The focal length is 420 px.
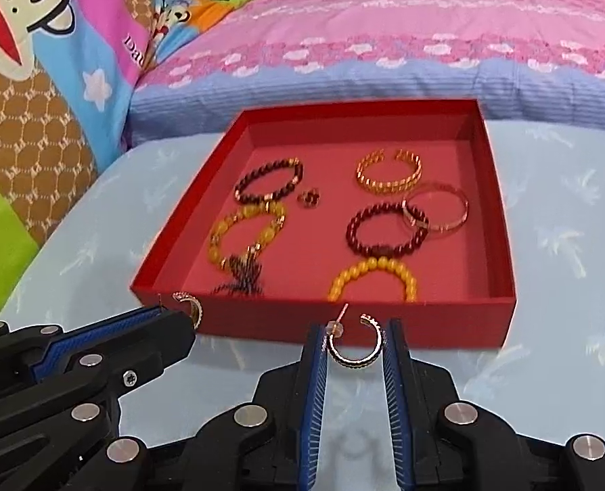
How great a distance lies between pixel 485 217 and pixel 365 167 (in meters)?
0.13

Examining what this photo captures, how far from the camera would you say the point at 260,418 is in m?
0.08

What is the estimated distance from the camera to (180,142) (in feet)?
1.68

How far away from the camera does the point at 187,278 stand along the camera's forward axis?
330mm

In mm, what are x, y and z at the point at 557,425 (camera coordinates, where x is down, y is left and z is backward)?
(102, -138, -186)

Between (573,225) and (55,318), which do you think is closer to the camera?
(573,225)

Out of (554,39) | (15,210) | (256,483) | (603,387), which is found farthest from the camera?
(554,39)

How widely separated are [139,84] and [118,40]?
0.271 ft

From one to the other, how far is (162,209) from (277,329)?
0.722ft

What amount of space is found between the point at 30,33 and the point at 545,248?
1.959ft

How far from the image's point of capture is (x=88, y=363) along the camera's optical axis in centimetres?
10.1

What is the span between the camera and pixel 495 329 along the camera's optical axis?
213mm

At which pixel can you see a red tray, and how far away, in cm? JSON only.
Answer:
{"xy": [360, 304], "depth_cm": 21.9}

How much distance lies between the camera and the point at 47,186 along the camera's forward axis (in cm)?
42.8

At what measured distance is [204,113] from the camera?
53.8 centimetres

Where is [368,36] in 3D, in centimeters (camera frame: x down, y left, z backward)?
(-30.8, -9.1, -55.9)

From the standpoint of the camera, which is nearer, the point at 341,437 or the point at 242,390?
the point at 341,437

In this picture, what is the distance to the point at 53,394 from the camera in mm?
83

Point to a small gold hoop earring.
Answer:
[193,304]
